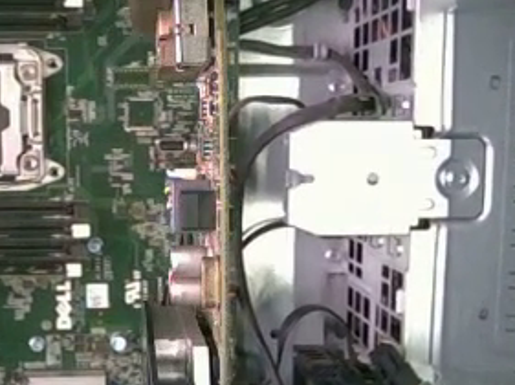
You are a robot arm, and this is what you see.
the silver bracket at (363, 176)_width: 4.7 cm
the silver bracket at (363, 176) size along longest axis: 8.4 cm
